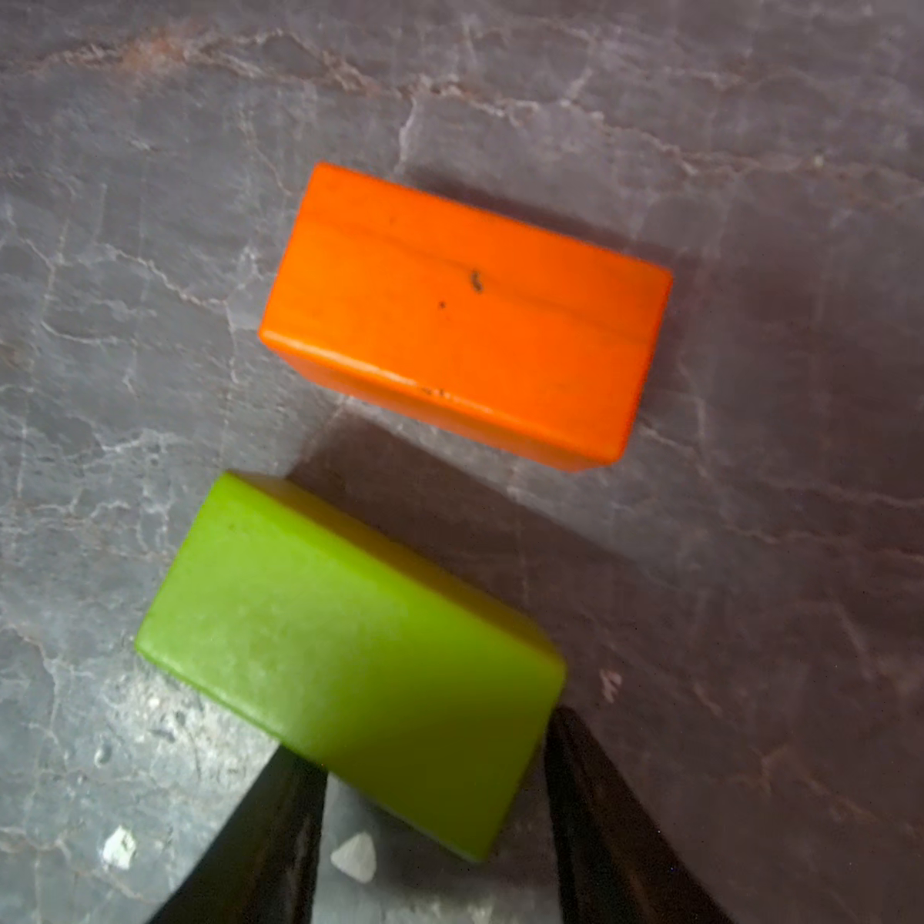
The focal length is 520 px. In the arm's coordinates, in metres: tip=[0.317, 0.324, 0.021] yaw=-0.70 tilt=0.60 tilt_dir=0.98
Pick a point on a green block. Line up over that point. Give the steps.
Green block: pixel (348, 664)
Going straight down, the gripper lands at: (433, 747)
Offset right in the image ≈ -0.011 m
Offset up in the image ≈ 0.018 m
Image right, in the arm's axes = (cos(yaw), sin(yaw)) = (cos(-0.70), sin(-0.70)) = (0.765, -0.644)
Image up, in the arm's axes = (-sin(yaw), cos(yaw)) = (0.644, 0.765)
Move = offset right * image right + offset up * image up = -0.011 * (0.765, -0.644) + 0.018 * (0.644, 0.765) = (0.003, 0.021) m
New position = tip + move = (0.317, 0.324) + (0.003, 0.021) = (0.320, 0.345) m
Length of the move = sqrt(0.003^2 + 0.021^2) = 0.021 m
Lined up before the move (within 0.02 m)? 0.021 >= 0.02, so no
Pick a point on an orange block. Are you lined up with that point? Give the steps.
Orange block: pixel (467, 312)
Going straight down, the gripper lands at: (433, 747)
Offset right in the image ≈ 0.007 m
Offset up in the image ≈ 0.068 m
Image right, in the arm's axes = (cos(yaw), sin(yaw)) = (cos(-0.70), sin(-0.70)) = (0.765, -0.644)
Image up, in the arm's axes = (-sin(yaw), cos(yaw)) = (0.644, 0.765)
Move = offset right * image right + offset up * image up = 0.007 * (0.765, -0.644) + 0.068 * (0.644, 0.765) = (0.049, 0.048) m
New position = tip + move = (0.317, 0.324) + (0.049, 0.048) = (0.366, 0.372) m
Length of the move = sqrt(0.049^2 + 0.048^2) = 0.069 m
Lined up (within 0.02 m)? 0.069 >= 0.02, so no
